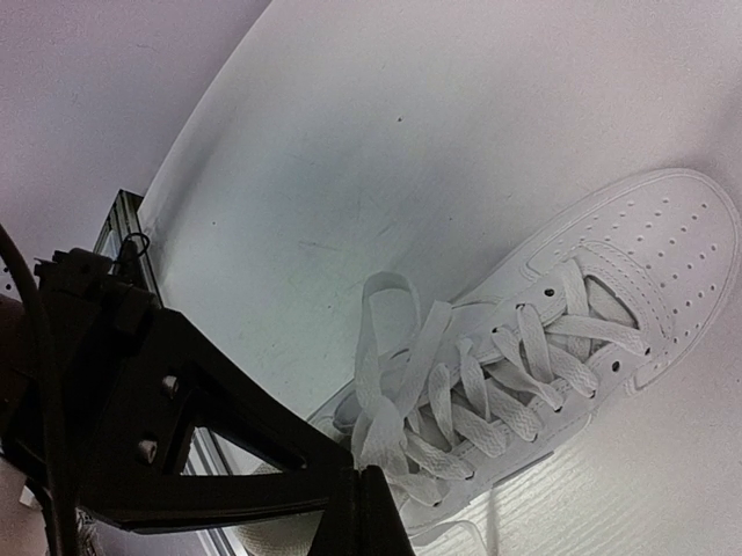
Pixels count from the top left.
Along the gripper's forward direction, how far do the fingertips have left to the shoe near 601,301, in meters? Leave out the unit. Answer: 0.052
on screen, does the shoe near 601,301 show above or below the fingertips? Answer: above
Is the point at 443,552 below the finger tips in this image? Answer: yes
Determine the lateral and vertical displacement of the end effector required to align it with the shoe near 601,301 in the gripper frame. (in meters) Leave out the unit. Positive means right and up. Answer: +0.086, +0.022
